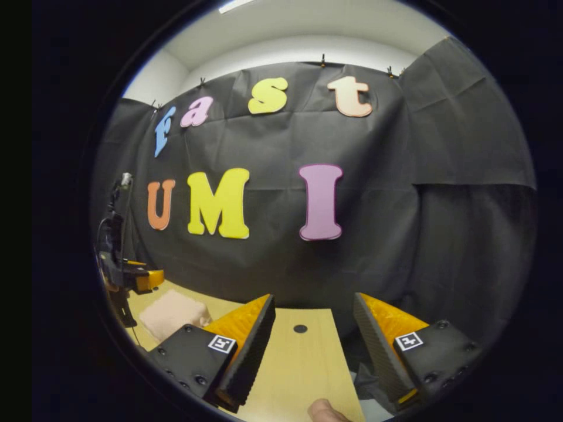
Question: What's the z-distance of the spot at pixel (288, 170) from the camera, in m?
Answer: 0.719 meters

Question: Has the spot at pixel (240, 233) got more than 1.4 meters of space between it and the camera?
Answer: no

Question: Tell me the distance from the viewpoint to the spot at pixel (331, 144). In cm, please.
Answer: 70.3 centimeters

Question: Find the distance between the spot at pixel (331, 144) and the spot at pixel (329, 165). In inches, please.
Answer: 4.6 inches

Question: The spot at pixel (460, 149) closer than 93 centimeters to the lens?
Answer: yes

